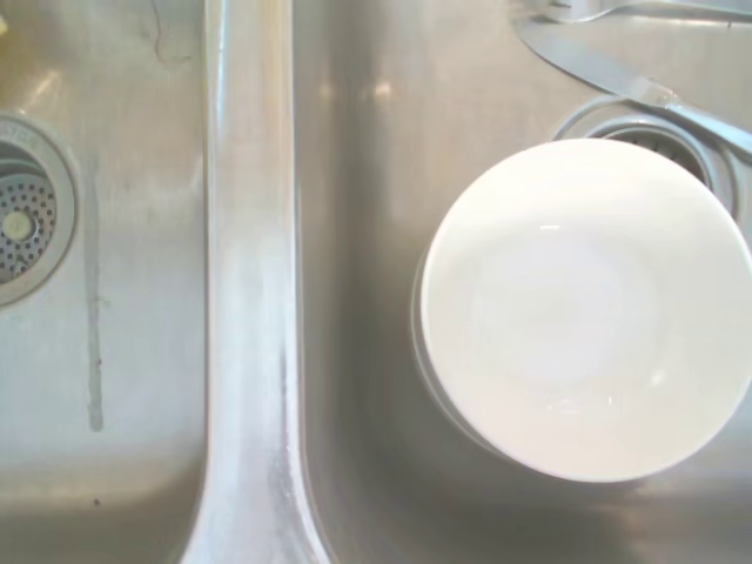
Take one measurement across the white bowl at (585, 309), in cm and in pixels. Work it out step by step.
Physical size ≈ 15.3 cm
Edges: (584, 139), (584, 481)
Size in pixels = 481 - 139 = 342 px
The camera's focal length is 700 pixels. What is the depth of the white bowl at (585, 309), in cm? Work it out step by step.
Depth = focal length · physical size / size in pixels = 700 · 15.3 / 342 = 31.3 cm
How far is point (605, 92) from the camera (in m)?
0.430
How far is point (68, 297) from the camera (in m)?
0.420
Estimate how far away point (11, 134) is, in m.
0.425
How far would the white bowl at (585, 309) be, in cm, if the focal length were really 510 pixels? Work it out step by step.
Depth = focal length · physical size / size in pixels = 510 · 15.3 / 342 = 22.8 cm
